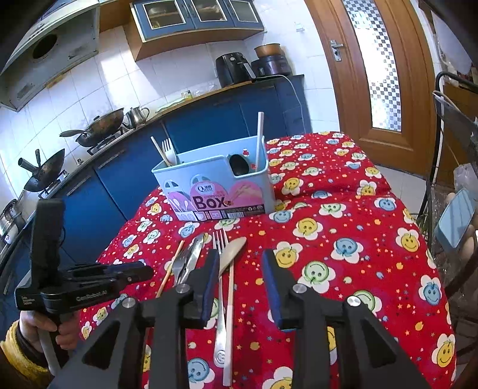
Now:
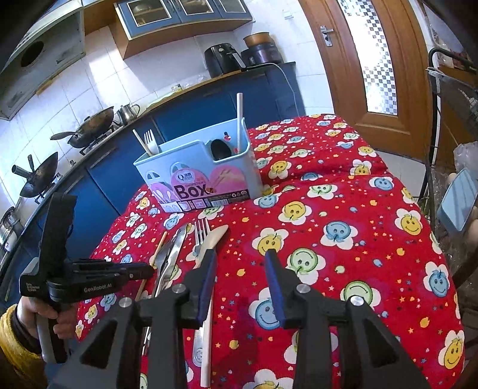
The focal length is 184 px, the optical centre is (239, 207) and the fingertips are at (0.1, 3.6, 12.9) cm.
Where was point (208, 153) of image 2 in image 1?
[229, 168]
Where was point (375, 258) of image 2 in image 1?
[378, 271]
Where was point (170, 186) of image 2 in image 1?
[188, 196]
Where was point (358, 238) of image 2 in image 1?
[364, 254]
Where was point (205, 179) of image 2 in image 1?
[224, 192]
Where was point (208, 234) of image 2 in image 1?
[226, 245]
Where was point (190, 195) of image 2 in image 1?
[207, 206]
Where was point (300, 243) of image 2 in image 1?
[313, 257]
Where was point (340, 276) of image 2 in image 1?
[347, 286]
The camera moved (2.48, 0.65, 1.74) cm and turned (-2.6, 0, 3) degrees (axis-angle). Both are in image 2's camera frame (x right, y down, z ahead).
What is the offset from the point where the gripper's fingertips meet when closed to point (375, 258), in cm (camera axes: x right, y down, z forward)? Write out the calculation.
In image 1: (378, 271)
Lens distortion: too large to triangulate
Depth by eye ≈ 12.8 cm
Right of the camera ≈ 12.3 cm
Down from the camera ≈ 4.5 cm
Offset = (right, down, depth) − fingertips = (12.3, 4.5, 12.8) − (0.1, 3.6, 12.9) = (12.2, 0.9, -0.1) cm
Is that point where the fingertips would close? no
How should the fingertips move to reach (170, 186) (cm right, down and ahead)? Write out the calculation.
In image 1: (188, 196)
Lens distortion: too large to triangulate
Depth by eye ≈ 27.1 cm
Right of the camera ≈ -10.8 cm
Down from the camera ≈ -3.3 cm
Offset = (right, down, depth) − fingertips = (-10.8, -3.3, 27.1) − (0.1, 3.6, 12.9) = (-10.9, -6.9, 14.2) cm
Is that point where the fingertips would close? no
